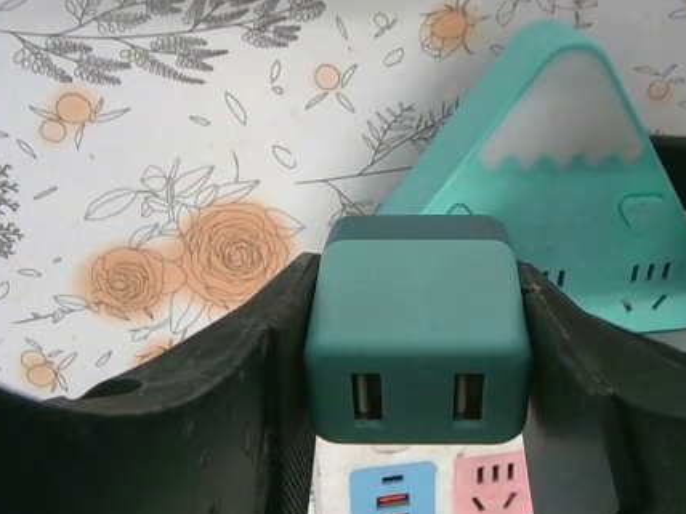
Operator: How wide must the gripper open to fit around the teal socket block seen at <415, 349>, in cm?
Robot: About 3.9 centimetres, judging by the image.
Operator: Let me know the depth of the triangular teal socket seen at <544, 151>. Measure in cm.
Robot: 20.6 centimetres or so.
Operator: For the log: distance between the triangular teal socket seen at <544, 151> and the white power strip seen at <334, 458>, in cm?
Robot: It's about 14.1 centimetres.
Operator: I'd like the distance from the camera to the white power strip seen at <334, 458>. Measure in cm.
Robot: Around 24.0 centimetres.
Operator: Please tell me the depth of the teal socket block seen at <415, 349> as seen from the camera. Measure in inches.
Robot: Around 4.3 inches.
